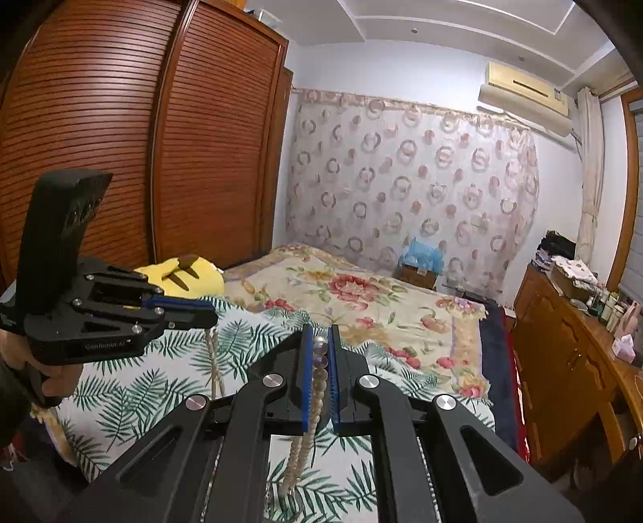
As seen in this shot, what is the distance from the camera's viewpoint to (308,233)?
243.1cm

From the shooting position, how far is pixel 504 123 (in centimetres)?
133.0

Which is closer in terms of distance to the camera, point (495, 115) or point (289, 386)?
point (289, 386)

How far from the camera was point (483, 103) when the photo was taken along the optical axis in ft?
4.504

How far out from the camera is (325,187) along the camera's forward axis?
220.5 centimetres

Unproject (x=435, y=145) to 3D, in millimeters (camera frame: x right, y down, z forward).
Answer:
(946, -1041, 1697)

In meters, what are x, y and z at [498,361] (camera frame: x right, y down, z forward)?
(0.780, 0.393, 0.822)

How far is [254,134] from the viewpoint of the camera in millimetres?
1182

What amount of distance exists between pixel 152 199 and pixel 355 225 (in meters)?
1.739

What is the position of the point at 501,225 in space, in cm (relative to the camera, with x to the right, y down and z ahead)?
(149.3, -37.7, 162.0)

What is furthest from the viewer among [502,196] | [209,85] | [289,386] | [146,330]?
[502,196]

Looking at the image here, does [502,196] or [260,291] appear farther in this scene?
[502,196]

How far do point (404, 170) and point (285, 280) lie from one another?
4.612 ft

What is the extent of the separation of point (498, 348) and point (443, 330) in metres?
0.308

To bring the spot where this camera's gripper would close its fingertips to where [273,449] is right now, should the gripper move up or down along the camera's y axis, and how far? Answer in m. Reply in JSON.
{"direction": "down", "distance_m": 0.197}

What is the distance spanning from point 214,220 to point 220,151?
350 millimetres

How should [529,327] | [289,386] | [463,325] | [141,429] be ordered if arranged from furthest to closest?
1. [529,327]
2. [463,325]
3. [141,429]
4. [289,386]

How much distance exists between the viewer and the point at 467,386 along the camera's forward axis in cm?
71.0

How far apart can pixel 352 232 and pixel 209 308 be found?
213.9 centimetres

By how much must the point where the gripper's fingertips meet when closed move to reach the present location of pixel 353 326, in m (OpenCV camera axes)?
(0.136, 0.190, 0.865)

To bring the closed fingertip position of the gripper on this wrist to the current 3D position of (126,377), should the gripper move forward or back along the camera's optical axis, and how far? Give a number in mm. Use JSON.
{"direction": "forward", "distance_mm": 168}

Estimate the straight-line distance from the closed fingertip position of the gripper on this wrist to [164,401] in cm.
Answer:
32.9

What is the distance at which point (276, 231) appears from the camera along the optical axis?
2.537 m

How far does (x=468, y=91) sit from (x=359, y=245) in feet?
5.856

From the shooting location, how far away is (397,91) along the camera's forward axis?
165.8cm

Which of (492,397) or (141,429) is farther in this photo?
(492,397)

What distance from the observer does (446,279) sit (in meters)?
1.983
